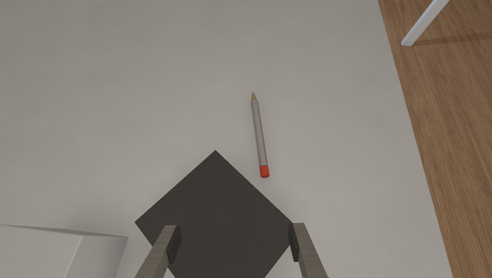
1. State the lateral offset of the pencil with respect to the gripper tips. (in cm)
right: 2.2cm
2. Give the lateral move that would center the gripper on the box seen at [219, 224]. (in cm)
left: 1.6cm
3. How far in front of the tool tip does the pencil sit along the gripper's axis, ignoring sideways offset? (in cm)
about 13.1cm
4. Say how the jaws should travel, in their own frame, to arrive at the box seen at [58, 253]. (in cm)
left: 12.1cm, down: 3.0cm, forward: 1.0cm
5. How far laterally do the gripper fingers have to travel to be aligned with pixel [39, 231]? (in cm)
left: 14.0cm
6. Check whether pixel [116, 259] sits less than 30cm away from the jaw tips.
yes
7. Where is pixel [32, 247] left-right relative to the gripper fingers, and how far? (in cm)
left: 14.0cm
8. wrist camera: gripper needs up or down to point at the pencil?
up
